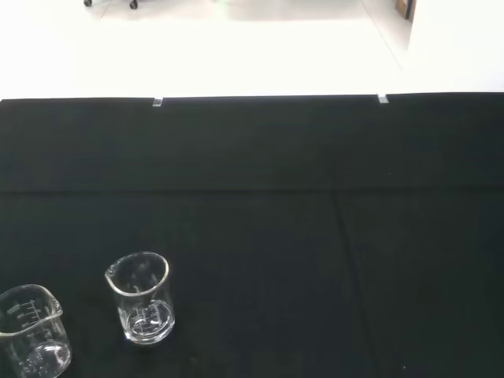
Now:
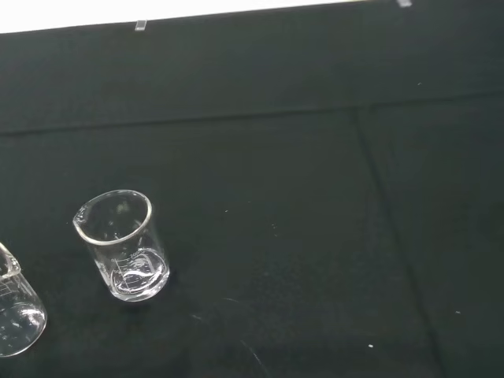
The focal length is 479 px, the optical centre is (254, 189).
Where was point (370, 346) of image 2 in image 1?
out of view
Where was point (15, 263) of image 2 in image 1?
[57, 306]
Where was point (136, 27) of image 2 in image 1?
[153, 104]
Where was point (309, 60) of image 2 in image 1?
[299, 144]
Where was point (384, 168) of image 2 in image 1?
[356, 244]
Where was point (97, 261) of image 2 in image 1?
[119, 309]
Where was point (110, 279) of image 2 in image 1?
[128, 324]
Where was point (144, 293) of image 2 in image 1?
[153, 338]
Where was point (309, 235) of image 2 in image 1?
[291, 297]
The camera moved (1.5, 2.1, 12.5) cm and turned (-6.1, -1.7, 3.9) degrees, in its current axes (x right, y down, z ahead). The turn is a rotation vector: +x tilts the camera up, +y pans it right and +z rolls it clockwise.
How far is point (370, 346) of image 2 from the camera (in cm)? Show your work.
Same point in image 1: out of view, so can't triangulate
Depth ≈ 43.4 cm
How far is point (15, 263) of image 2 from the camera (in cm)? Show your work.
Same point in image 1: (57, 306)
Lens distortion: small
Corrected for the turn = (57, 306) rotated by (6.1, 1.7, -3.9) degrees = (84, 264)
Disparity in x = 84 − 15 = 69 px
Pixels from centre = 84 − 254 = -170 px
Depth = (focal length × move right − pixels from centre × move ahead) / disparity = (479 × 1.5 − (-170) × 12.5) / 69 = (718.5 − (-2125)) / 69 = 2843.5 / 69 = 41.2 cm
